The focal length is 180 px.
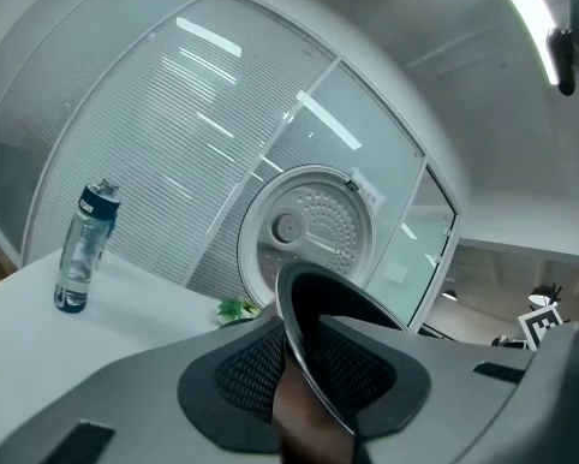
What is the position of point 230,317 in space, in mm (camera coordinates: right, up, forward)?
(-180, -259, 510)

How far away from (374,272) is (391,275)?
1.172 ft

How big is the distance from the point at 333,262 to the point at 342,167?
0.909 meters

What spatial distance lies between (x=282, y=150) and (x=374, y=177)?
0.657 m

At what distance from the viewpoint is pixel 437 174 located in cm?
137.5

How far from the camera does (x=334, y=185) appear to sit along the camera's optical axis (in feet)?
0.972

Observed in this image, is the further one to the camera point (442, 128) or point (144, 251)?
point (442, 128)

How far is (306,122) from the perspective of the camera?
3.147ft

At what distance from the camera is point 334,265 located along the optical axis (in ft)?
1.064

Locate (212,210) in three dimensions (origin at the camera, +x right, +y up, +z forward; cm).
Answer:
(-38.5, 10.3, 86.5)

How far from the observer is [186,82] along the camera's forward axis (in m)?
0.724

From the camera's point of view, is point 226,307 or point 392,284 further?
point 392,284

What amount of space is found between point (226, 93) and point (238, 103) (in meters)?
0.092

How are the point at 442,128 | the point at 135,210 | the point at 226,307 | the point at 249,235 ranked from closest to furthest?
1. the point at 249,235
2. the point at 226,307
3. the point at 135,210
4. the point at 442,128

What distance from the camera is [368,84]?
1.034 meters

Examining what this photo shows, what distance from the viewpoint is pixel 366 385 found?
0.063 metres

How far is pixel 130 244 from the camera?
2.450ft

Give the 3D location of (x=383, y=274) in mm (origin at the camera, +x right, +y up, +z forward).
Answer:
(799, -369, 1419)

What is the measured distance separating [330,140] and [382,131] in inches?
18.93

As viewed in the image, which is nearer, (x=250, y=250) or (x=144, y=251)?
(x=250, y=250)

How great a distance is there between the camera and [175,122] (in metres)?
0.747

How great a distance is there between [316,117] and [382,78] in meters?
0.799

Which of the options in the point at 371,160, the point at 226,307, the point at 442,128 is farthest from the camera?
the point at 442,128
